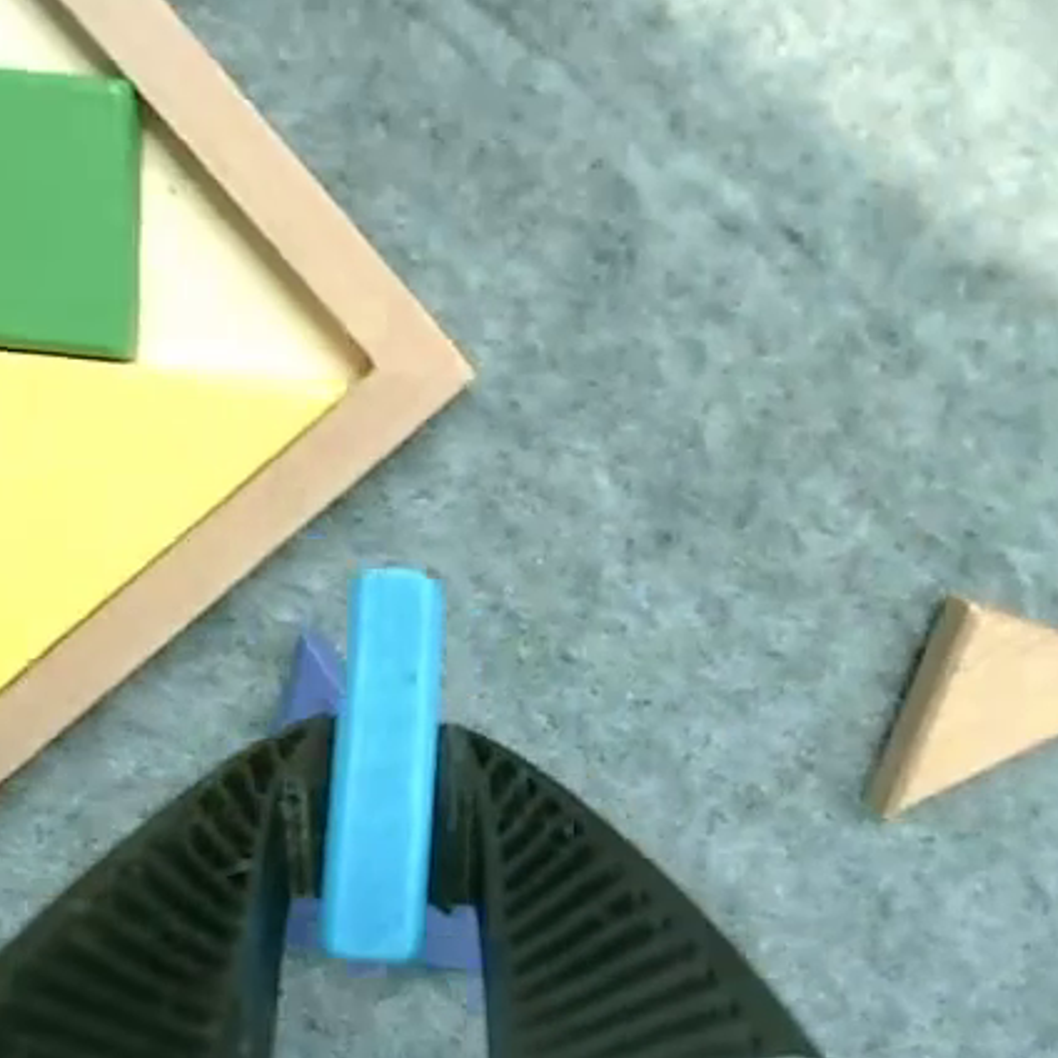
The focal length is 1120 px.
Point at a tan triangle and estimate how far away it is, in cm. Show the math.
Location: (996, 694)
Edge pixels: (951, 598), (1026, 753)
Apparent size = √((1026 − 951)² + (753 − 598)²) = 172 px
Actual size ≈ 2.5 cm
Distance from the camera = focal length × actual size ÷ apparent size = 1120 × 2.5 ÷ 172 = 16.3 cm
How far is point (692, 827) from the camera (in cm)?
17.8
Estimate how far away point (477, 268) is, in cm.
16.0
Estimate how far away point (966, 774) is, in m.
0.167
